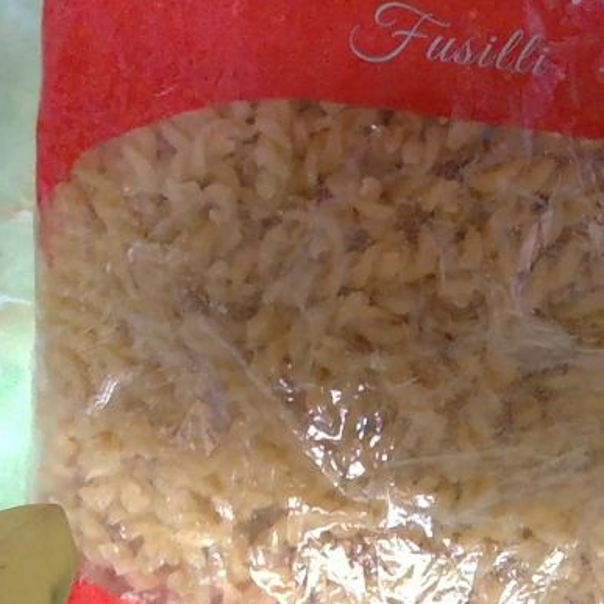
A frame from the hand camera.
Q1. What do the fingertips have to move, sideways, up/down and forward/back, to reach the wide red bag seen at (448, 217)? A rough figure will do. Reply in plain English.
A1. 1 cm to the right, 4 cm up and 3 cm forward to reach the wide red bag seen at (448, 217).

